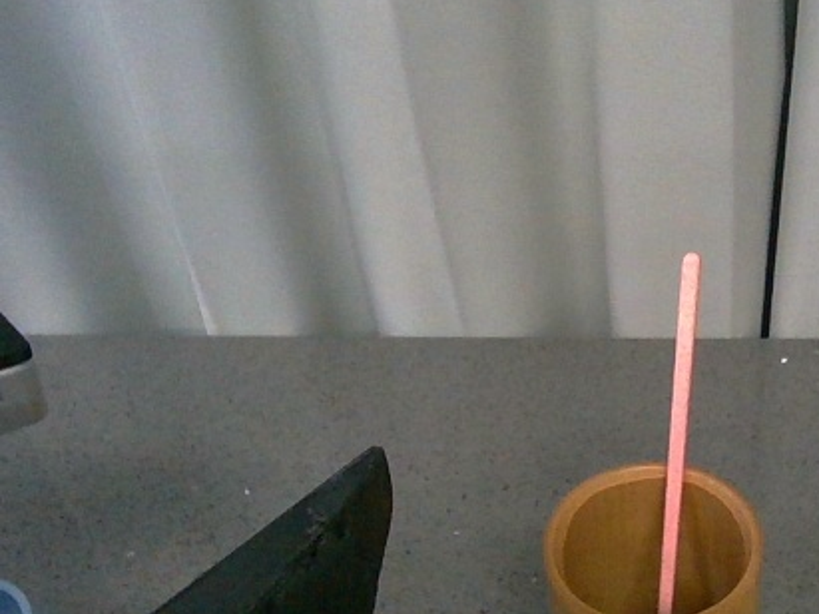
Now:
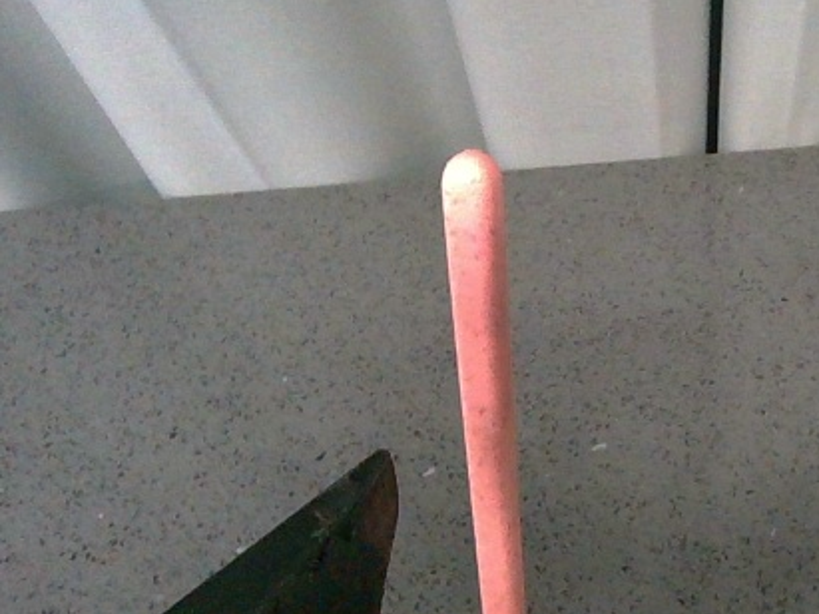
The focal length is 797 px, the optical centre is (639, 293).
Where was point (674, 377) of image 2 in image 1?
[736, 463]
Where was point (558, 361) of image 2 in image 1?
[660, 448]
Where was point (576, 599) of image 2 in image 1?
hidden
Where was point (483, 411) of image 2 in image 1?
[689, 347]
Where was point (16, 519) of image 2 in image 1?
hidden
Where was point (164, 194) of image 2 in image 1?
[388, 336]
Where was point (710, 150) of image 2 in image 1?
[764, 336]
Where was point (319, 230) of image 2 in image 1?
[499, 363]
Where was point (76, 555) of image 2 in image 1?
hidden
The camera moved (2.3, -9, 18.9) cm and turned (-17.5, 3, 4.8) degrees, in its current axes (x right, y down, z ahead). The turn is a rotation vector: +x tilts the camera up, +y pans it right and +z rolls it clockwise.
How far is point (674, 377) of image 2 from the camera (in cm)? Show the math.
In image 1: (736, 463)
Lens distortion: small
Corrected for the turn = (736, 463) rotated by (17.5, -3, -4.8) degrees = (696, 210)
Parallax in y = 210 - 377 = -167 px
Pixels from centre = 210 - 293 = -83 px
Depth = (focal length · move down - pixels from centre · move ahead) / parallax = (797 · (-9) - (-83) · 18.9) / (-167) = (-7173 - (-1568.7)) / (-167) = -5604.3 / (-167) = 33.6 cm
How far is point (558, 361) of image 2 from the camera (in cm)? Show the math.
In image 1: (660, 448)
Lens distortion: small
Corrected for the turn = (660, 448) rotated by (17.5, -3, -4.8) degrees = (621, 202)
Parallax in y = 202 - 361 = -159 px
Pixels from centre = 202 - 293 = -91 px
Depth = (focal length · move down - pixels from centre · move ahead) / parallax = (797 · (-9) - (-91) · 18.9) / (-159) = (-7173 - (-1719.9)) / (-159) = -5453.1 / (-159) = 34.3 cm
